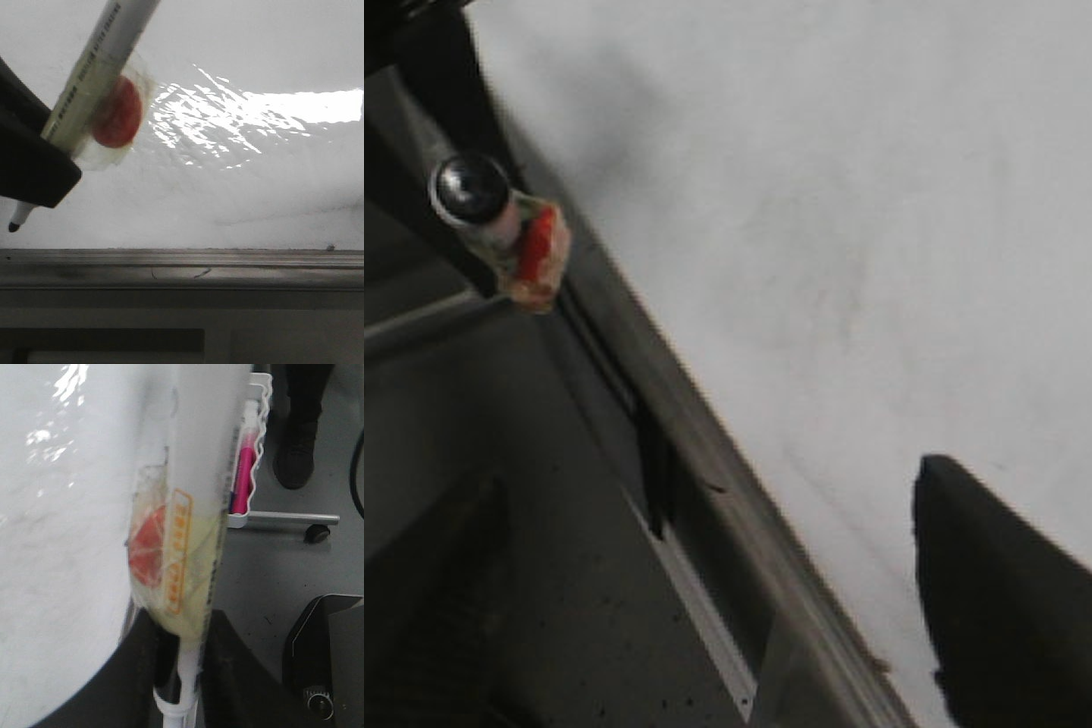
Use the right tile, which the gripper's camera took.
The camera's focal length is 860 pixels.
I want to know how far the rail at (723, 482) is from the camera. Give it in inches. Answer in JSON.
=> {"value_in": 11.6}
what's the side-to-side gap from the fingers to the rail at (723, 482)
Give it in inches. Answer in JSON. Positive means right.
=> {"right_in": 0.2}
